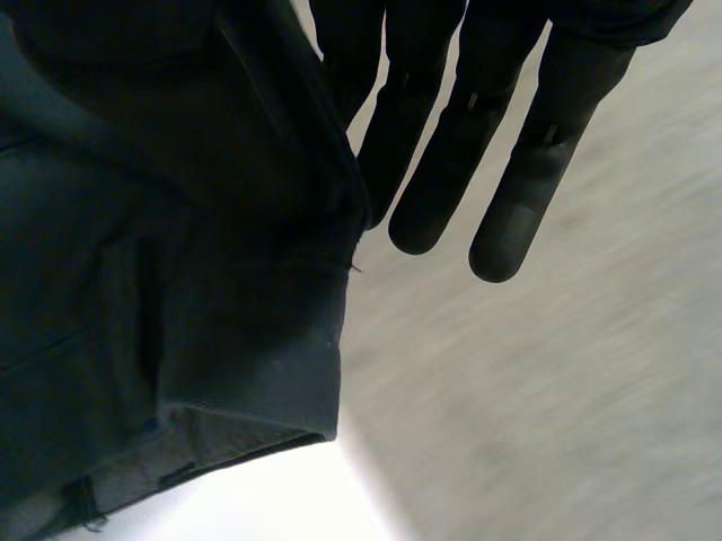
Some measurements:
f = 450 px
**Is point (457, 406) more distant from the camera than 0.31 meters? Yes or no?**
Yes

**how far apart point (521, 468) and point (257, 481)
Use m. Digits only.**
0.321

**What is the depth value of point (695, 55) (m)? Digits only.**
0.497

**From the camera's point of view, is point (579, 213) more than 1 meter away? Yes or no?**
No

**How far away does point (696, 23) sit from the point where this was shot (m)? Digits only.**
0.497

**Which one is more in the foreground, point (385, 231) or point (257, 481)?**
point (257, 481)

